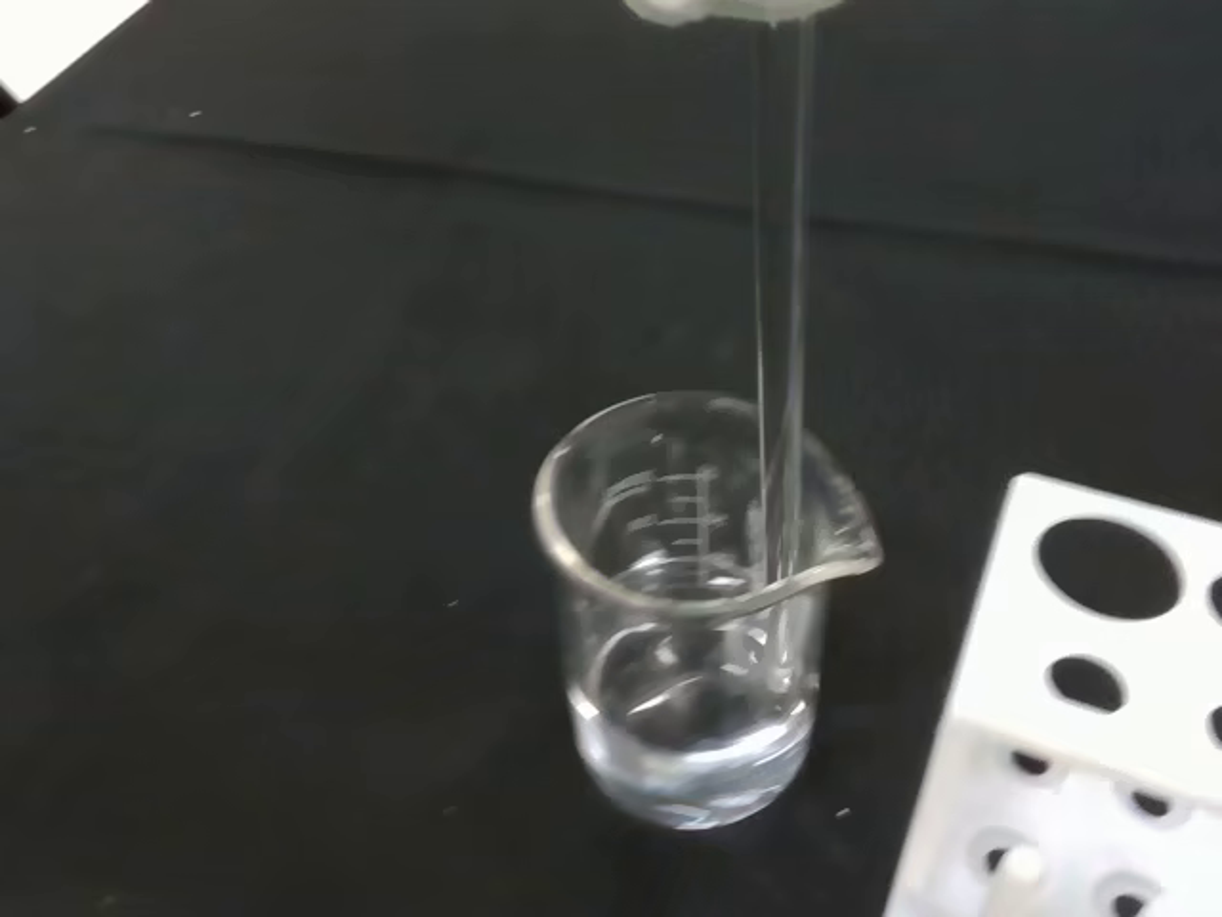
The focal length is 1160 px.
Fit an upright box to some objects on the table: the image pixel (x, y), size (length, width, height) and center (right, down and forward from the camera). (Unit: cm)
1. clear glass beaker: [694, 677]; [6.7, 6.7, 9.9]; [2.0, 4.1, 29.1] cm

